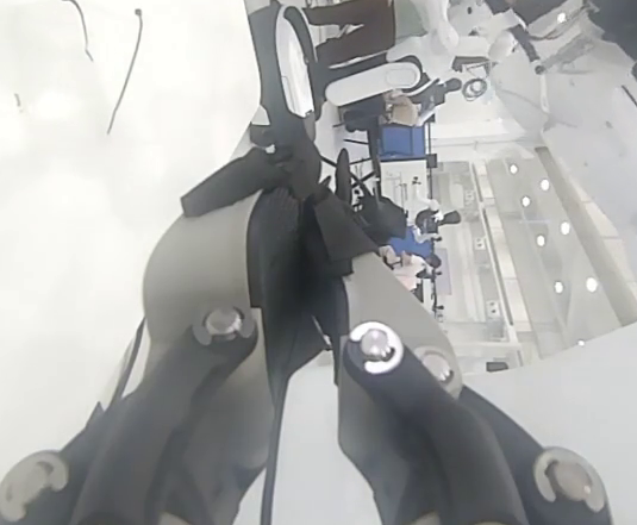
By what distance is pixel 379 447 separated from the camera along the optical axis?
90mm

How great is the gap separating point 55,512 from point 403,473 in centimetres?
5.0

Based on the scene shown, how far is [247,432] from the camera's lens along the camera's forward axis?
0.096m

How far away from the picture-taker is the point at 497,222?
18.422ft

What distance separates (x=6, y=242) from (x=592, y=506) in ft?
1.078

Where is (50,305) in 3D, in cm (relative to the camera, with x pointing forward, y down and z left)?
(35.2, 2.6, 17.7)

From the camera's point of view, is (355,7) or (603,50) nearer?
(603,50)

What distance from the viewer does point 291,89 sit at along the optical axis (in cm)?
239.4

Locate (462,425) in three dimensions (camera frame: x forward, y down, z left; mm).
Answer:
(81, 23, -21)

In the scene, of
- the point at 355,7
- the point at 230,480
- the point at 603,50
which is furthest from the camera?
the point at 355,7

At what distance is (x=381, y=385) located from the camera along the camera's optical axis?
0.088 meters

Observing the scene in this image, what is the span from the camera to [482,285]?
17.932 ft

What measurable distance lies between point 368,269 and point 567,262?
5.917 metres

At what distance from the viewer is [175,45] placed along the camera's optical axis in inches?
20.92

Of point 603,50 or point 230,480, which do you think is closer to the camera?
point 230,480

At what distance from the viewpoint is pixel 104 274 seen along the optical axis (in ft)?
1.340

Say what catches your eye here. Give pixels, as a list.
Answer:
- thin black strand (270,456)

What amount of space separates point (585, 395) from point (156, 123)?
44.0 cm
